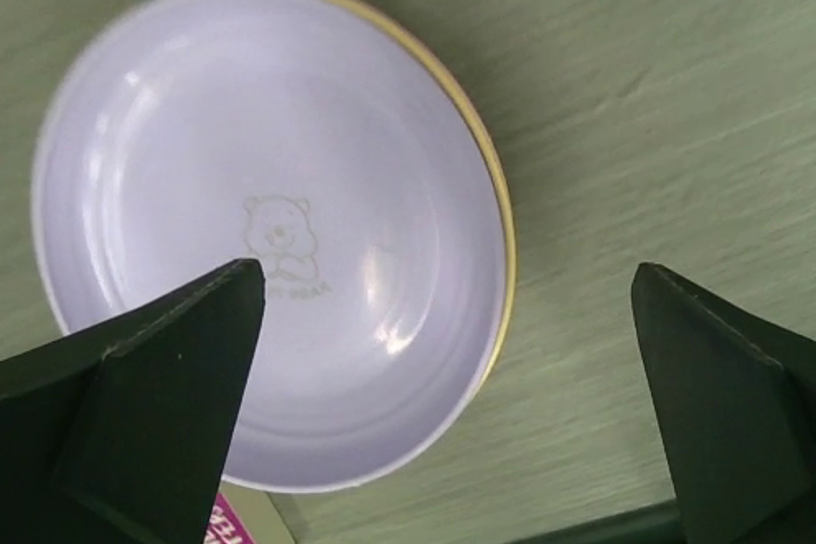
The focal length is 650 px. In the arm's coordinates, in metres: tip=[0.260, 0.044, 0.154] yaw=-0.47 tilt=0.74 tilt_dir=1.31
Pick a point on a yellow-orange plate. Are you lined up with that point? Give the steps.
Yellow-orange plate: pixel (503, 205)
Going straight down, the gripper lands at: (493, 215)
Gap right in the picture ≈ 0.004 m
Gap up in the picture ≈ 0.003 m
Picture right, in the arm's axes = (cos(yaw), sin(yaw)) = (cos(-0.47), sin(-0.47)) = (0.892, -0.453)
Picture up, in the arm's axes = (-sin(yaw), cos(yaw)) = (0.453, 0.892)
Move = gap right * picture right + gap up * picture up = 0.004 * (0.892, -0.453) + 0.003 * (0.453, 0.892) = (0.005, 0.001) m
Target = tip + move = (0.260, 0.044) + (0.005, 0.001) = (0.265, 0.045) m
Distance to move = sqrt(0.005^2 + 0.001^2) = 0.005 m
Lined up (within 0.02 m)? 0.005 < 0.02, so yes
